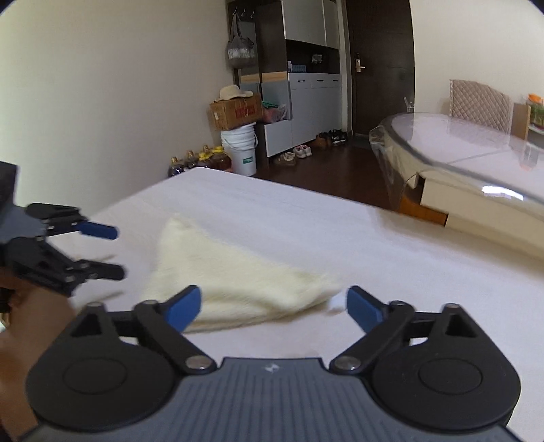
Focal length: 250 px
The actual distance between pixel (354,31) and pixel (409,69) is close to 0.93 m.
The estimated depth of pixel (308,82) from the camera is 2.36 m.
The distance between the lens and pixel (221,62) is 1.89 m.
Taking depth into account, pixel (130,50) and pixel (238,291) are 1.95 m apart.
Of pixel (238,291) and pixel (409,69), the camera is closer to pixel (238,291).
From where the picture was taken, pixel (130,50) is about 1.24 m away.
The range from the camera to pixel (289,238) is 0.32 m.
